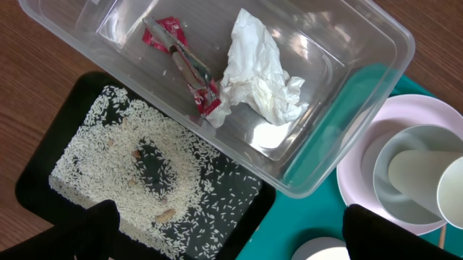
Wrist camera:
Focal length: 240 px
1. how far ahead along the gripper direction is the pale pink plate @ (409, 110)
~22 centimeters
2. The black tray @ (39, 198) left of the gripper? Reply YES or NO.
YES
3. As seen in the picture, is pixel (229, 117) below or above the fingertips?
above
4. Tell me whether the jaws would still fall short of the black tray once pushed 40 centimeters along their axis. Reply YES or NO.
NO
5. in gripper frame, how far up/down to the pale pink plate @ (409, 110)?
4 centimeters down
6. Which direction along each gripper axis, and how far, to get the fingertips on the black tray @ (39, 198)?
26 centimeters left; 15 centimeters down; 17 centimeters forward
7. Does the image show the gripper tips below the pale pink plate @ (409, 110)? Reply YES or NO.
YES
